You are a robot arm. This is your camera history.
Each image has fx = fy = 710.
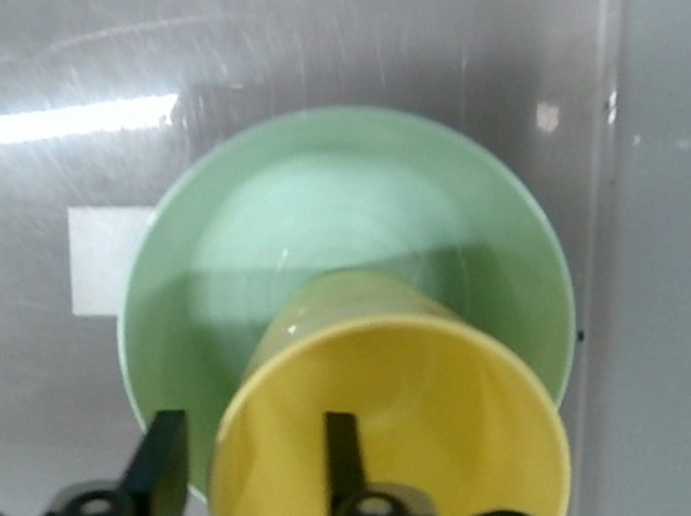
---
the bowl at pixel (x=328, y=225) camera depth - 23.2 centimetres.
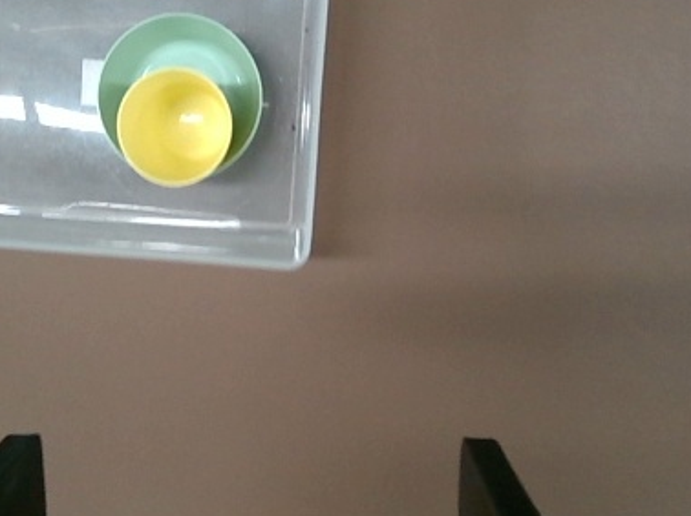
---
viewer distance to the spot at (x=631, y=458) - 60.0 centimetres.
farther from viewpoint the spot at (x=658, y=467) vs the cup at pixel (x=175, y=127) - The spot at (x=658, y=467).
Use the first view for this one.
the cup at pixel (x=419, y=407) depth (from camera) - 22.8 centimetres.
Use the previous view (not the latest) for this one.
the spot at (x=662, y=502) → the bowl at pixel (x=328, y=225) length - 13.4 centimetres.
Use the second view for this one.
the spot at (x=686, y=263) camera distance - 57.4 centimetres.
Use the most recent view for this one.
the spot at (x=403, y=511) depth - 60.0 centimetres.
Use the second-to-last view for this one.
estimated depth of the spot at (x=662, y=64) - 20.8 centimetres.
